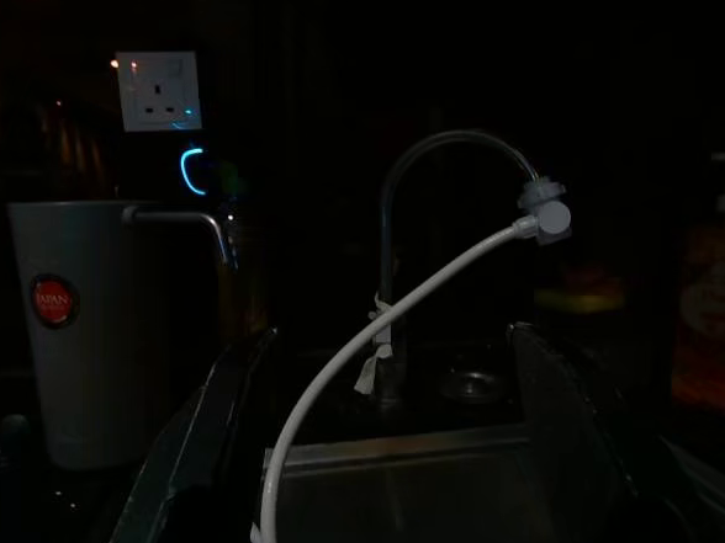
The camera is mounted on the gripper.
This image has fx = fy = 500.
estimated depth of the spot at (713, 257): 50.6 cm
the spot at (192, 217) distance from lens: 39.1 cm
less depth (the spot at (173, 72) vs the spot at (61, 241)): The spot at (61, 241)
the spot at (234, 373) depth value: 8.1 cm
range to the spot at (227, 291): 49.7 cm
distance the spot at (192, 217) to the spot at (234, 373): 33.5 cm
